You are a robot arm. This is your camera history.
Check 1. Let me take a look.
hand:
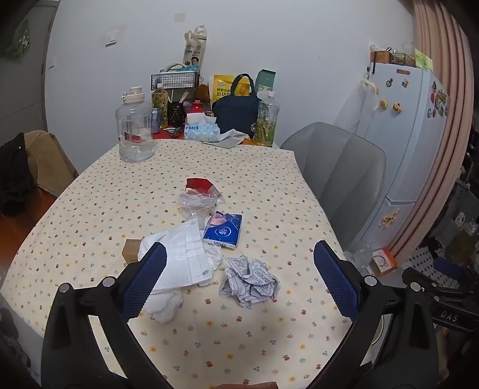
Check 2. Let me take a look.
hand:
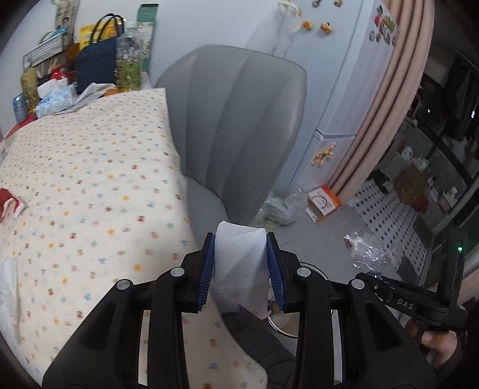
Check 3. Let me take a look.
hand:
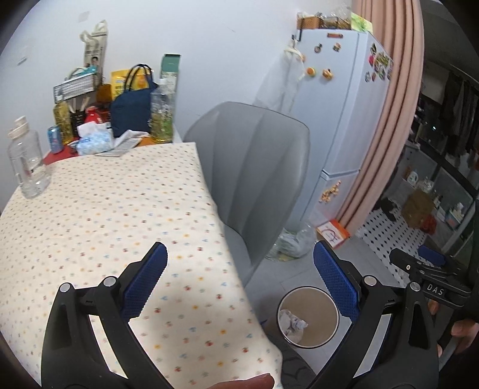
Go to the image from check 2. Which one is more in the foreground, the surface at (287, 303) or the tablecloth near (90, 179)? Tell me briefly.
Pretty sure it's the surface at (287, 303).
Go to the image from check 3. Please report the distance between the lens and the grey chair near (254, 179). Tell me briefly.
Estimated at 61.7 cm.
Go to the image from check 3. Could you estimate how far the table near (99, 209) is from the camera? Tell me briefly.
Depth: 30.5 cm.
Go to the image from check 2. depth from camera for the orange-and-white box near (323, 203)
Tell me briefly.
Approximately 118.1 cm.
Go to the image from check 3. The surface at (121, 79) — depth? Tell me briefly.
Approximately 57.9 cm.
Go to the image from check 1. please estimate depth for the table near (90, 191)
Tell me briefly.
34.4 cm or so.
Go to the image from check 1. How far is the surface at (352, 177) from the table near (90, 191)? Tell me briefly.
They're about 83.3 cm apart.
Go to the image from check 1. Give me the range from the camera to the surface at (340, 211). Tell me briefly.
62.2 cm from the camera.
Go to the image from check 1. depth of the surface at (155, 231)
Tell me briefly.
Close to 29.0 cm.
